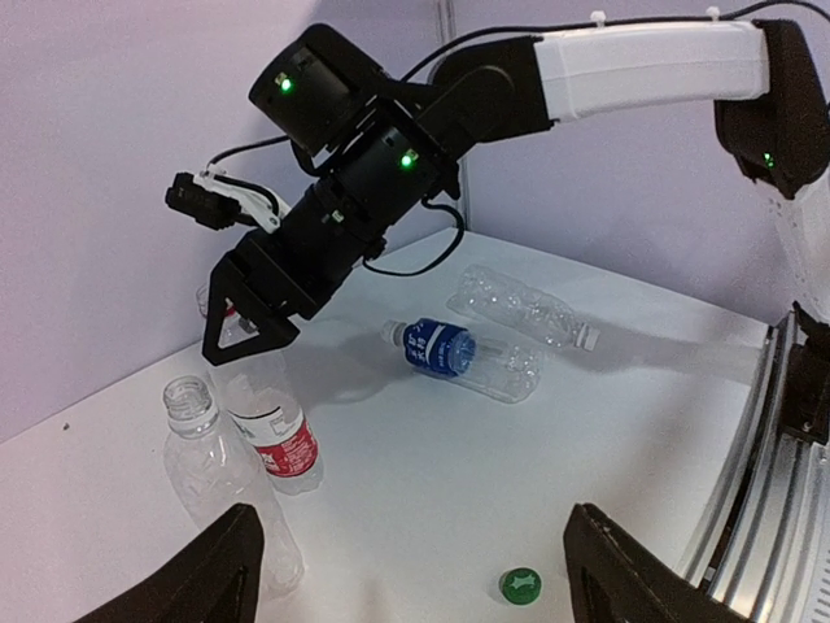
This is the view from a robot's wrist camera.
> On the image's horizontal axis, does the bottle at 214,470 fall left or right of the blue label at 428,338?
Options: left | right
left
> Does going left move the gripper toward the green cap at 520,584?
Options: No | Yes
No
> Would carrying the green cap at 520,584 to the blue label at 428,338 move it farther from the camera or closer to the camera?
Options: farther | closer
farther
